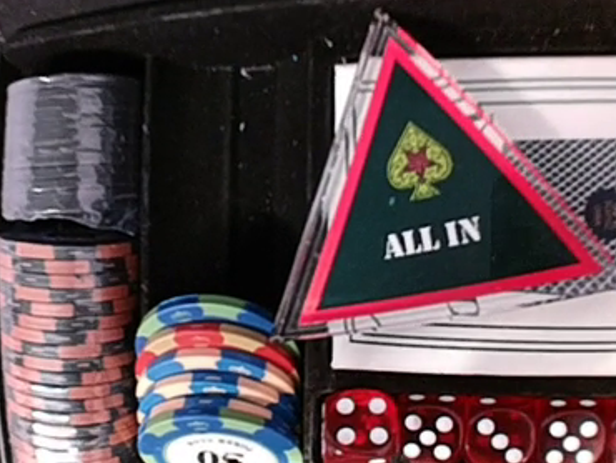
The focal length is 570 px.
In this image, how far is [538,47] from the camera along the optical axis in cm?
10.4

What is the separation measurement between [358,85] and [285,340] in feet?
0.17

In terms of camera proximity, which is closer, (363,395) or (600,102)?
(600,102)

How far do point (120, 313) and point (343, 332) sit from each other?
5.6 cm

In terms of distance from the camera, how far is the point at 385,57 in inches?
4.17

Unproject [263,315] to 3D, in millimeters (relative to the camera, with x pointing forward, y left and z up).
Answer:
(121, 9, -18)

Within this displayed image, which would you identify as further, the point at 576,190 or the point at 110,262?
the point at 110,262

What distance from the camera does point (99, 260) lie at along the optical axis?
0.413 feet

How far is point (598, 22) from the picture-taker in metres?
0.10

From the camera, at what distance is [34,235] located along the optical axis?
129mm

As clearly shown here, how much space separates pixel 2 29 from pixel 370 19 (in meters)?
0.10

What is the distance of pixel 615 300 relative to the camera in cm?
9.5

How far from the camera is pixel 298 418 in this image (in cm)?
12.7

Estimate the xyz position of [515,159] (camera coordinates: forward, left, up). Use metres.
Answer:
(0.098, -0.038, 0.013)

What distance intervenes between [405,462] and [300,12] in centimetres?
8.7

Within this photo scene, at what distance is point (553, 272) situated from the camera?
0.10m

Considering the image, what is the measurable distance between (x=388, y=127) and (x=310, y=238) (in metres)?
0.03

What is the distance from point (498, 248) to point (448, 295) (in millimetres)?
13

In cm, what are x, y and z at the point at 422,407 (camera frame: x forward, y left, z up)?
(11.8, -2.5, -3.8)

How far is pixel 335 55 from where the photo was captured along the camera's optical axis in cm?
11.7

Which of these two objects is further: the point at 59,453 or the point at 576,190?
the point at 59,453
